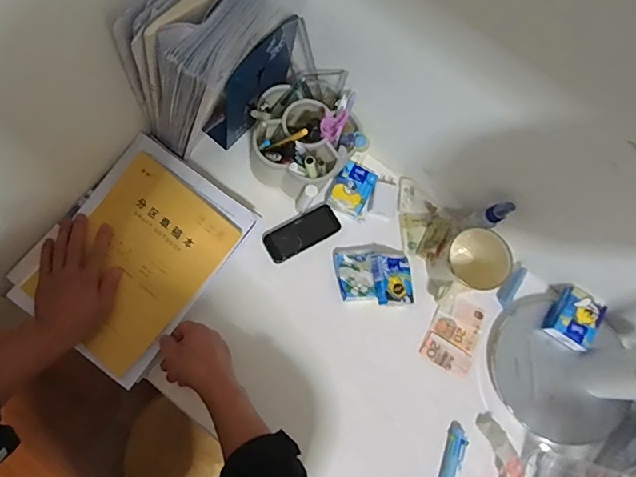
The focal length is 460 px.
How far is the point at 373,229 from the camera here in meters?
0.746

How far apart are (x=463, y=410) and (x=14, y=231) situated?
66.2 cm

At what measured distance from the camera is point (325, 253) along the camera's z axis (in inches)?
27.94

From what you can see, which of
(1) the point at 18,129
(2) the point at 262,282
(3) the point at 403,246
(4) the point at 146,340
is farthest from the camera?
(3) the point at 403,246

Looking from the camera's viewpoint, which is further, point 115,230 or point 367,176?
point 367,176

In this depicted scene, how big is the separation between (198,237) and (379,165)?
12.37 inches

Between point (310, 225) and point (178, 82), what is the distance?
32.1 cm

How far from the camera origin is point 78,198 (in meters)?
0.615

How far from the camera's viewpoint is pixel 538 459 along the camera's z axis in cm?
69.6

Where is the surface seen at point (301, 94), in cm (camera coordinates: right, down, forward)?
(-2.8, -20.4, 66.5)

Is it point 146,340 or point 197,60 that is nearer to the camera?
point 197,60

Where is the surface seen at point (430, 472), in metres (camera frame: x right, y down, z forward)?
(0.151, 0.326, 0.680)

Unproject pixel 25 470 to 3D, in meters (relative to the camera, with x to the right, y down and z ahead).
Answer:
(-0.878, 0.703, 1.246)

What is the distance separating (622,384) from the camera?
713mm

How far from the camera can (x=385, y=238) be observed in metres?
0.747

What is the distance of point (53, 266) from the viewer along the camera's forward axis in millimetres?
564

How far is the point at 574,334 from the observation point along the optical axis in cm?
71.7

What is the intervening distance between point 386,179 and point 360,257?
0.137 m

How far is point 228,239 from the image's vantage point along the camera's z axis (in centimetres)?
63.7

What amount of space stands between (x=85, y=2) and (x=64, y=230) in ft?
1.038

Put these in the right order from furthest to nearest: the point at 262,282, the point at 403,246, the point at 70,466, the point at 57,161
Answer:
the point at 70,466 > the point at 403,246 > the point at 262,282 > the point at 57,161

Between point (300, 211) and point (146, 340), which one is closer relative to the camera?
point (146, 340)

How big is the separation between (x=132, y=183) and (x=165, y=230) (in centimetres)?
8.1
